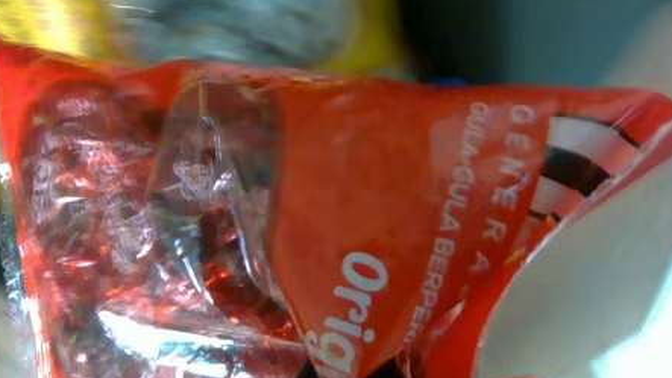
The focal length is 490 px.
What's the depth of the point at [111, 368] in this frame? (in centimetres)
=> 10.0
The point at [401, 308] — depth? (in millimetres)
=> 73
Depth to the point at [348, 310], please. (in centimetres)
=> 7.3
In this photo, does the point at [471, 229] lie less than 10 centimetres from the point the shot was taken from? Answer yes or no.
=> yes
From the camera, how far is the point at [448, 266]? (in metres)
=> 0.075
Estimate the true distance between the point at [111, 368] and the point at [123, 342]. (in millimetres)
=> 6
